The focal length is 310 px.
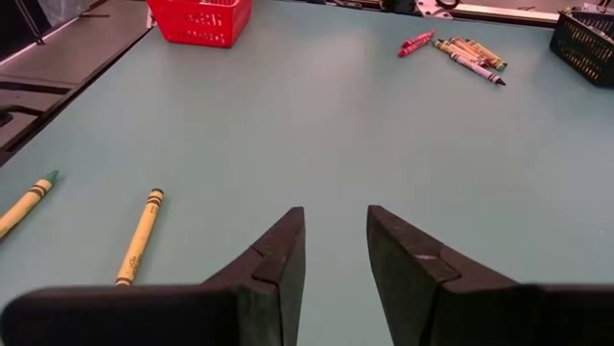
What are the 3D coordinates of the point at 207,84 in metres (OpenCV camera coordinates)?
(-0.107, -0.096, 0.341)

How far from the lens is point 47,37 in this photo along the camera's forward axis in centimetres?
221.0

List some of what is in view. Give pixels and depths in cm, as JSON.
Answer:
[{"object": "green crayon", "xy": [27, 201], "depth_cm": 20.3}, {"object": "yellow crayon", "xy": [141, 235], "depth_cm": 19.4}]

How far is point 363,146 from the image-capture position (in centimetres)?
28.4

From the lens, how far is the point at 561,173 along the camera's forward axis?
0.280m

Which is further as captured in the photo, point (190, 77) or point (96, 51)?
point (96, 51)

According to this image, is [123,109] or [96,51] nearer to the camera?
[123,109]

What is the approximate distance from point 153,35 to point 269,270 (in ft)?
1.497

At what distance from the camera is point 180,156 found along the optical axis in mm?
256

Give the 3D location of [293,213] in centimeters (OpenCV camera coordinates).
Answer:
(-0.4, 1.3, 9.7)

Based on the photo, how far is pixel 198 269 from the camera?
0.617 feet

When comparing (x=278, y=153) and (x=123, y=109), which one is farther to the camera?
(x=123, y=109)

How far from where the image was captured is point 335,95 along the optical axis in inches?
13.55

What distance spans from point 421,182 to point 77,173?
0.890 feet

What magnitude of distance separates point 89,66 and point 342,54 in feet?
6.976

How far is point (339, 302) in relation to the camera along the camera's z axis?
180 millimetres

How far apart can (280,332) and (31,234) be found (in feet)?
0.706

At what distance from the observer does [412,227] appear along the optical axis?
0.086 meters
